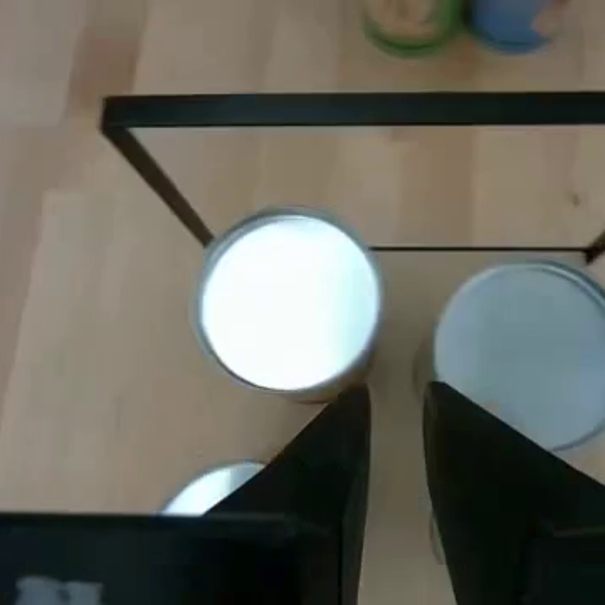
1. The can at (x=291, y=284): how wide?
[A] 65 mm [B] 30 mm
A
2. Please report the distance between the lens and the can at (x=291, y=284).
[A] 303 mm [B] 124 mm [C] 194 mm [D] 473 mm
C
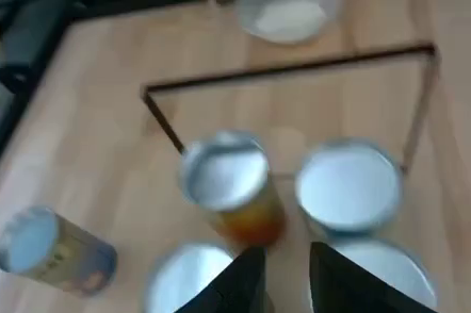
3. Please report the distance between the lens and the can at (x=48, y=250).
[A] 78 mm [B] 609 mm [C] 155 mm [D] 308 mm
D
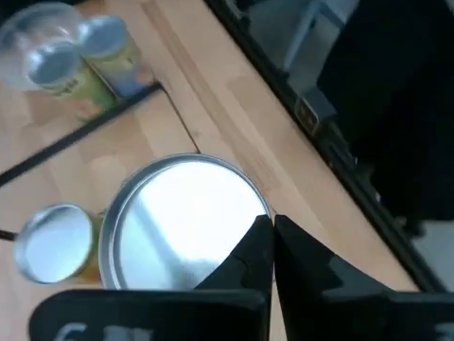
4. Please report the distance between the lens and the white-topped can at (x=57, y=240).
[A] 90 mm [B] 150 mm [C] 425 mm [D] 253 mm
D
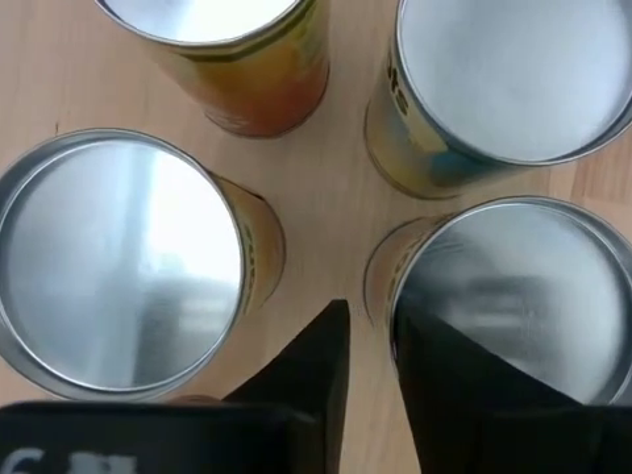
5. Please report the distance between the lens and the can at (x=129, y=248).
[A] 107 mm [B] 50 mm
A
